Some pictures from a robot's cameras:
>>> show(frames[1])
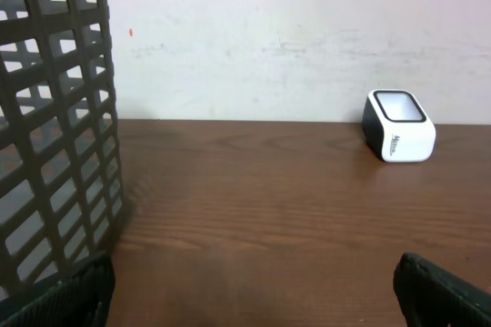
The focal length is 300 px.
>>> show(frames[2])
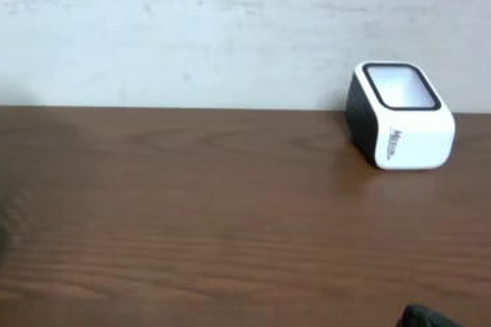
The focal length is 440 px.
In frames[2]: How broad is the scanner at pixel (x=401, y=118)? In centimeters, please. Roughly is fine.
12 cm
